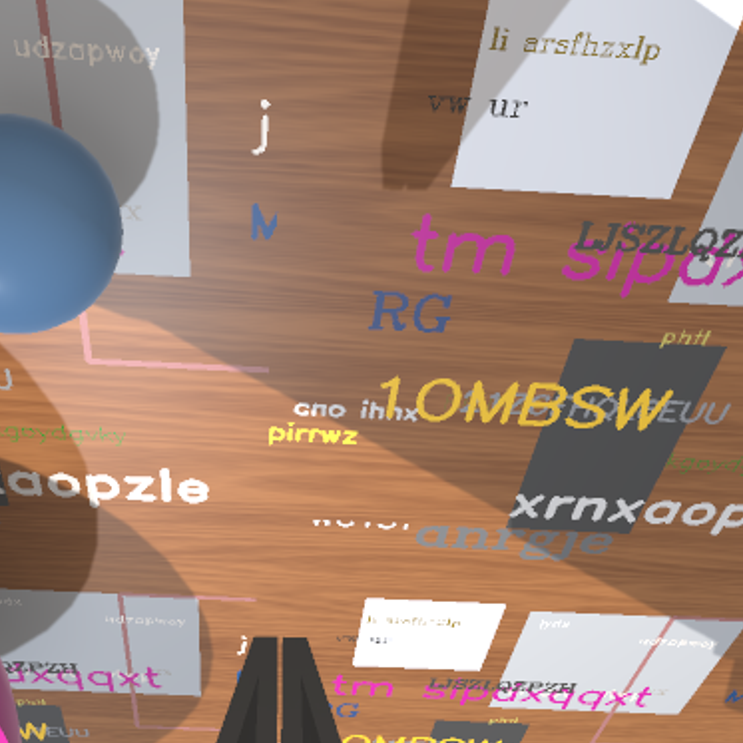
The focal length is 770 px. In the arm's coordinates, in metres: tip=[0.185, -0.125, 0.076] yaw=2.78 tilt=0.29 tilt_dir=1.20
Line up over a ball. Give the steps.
Ball: pixel (8, 224)
Where the gripper would land: (284, 365)
Error right in the picture ≈ -0.044 m
Error up in the picture ≈ 0.056 m
Picture right, in the arm's axes = (cos(yaw), sin(yaw)) = (cos(2.78), sin(2.78)) = (-0.935, 0.354)
Picture up, in the arm's axes = (-sin(yaw), cos(yaw)) = (-0.354, -0.935)
Move = error right * picture right + error up * picture up = -0.044 * (-0.935, 0.354) + 0.056 * (-0.354, -0.935) = (0.021, -0.068) m
New position = tip + move = (0.185, -0.125) + (0.021, -0.068) = (0.206, -0.193) m
Length of the move = sqrt(0.021^2 + (-0.068)^2) = 0.071 m
Lined up already (within 0.02 m)? 0.071 >= 0.02, so no
